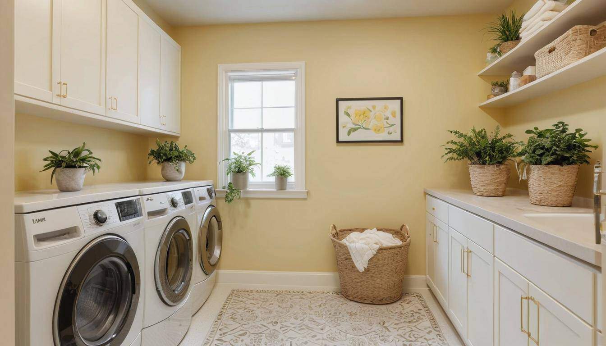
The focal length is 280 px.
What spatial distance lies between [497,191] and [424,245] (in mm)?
888

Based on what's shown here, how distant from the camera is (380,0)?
7.66 ft

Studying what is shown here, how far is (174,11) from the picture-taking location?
2.53 m

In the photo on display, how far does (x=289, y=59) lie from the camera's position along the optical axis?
8.87 ft

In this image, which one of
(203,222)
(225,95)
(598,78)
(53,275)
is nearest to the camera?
(53,275)

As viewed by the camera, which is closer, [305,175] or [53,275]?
[53,275]

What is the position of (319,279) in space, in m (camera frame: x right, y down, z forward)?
(0.16, 1.03, 2.67)

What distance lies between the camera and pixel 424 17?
260cm

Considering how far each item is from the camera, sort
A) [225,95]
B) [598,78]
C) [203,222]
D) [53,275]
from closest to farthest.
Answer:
1. [53,275]
2. [598,78]
3. [203,222]
4. [225,95]

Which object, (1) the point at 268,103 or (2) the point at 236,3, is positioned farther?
(1) the point at 268,103

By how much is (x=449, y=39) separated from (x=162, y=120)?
2743mm

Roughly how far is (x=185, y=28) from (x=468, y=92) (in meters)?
2.83

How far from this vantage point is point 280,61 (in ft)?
8.90

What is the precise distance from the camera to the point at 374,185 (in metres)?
2.65

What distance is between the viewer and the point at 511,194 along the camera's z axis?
211 centimetres

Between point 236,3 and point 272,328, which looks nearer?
point 272,328

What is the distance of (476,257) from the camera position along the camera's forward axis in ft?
5.09

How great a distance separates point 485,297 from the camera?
144 centimetres

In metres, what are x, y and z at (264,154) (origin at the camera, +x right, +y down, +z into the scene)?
(-0.39, -0.19, 2.82)

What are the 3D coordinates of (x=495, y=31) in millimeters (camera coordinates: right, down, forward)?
(1753, -1293, 2516)

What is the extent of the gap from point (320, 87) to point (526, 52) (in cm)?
161

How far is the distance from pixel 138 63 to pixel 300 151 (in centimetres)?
150

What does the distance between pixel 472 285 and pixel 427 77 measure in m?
1.87
